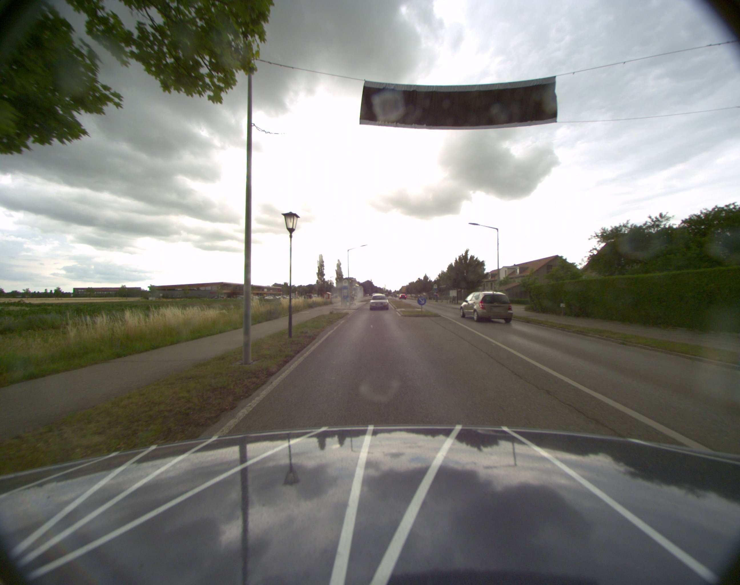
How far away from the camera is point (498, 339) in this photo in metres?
8.89

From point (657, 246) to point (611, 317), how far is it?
8.02 meters

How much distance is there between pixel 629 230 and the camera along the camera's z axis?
17267 millimetres

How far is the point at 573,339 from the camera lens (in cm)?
907

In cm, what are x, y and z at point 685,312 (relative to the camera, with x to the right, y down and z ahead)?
(1086, 57, 900)

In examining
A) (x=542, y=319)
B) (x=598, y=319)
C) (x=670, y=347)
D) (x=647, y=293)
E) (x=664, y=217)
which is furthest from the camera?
(x=664, y=217)

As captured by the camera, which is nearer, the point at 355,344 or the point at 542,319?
the point at 355,344

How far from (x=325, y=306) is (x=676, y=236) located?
93.0 feet

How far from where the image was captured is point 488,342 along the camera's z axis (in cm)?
821

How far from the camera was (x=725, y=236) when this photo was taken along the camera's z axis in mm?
14477

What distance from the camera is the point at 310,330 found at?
11846mm

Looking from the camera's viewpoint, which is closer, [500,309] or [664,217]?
[500,309]

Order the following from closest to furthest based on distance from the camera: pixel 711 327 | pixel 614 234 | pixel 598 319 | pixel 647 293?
pixel 711 327 < pixel 647 293 < pixel 598 319 < pixel 614 234

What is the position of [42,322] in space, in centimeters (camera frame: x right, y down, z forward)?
(-1837, 153, 1449)

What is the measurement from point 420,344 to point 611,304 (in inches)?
405

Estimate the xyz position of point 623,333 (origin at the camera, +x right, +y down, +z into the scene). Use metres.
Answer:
(9.42, 1.42, 9.71)

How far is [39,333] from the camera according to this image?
1285 cm

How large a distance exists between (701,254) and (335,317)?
812 inches

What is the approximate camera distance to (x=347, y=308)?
25657 millimetres

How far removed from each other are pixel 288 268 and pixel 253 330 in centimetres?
575

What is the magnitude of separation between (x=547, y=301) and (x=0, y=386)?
2171 cm

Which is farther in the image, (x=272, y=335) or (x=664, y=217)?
(x=664, y=217)

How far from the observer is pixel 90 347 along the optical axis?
23.2 feet
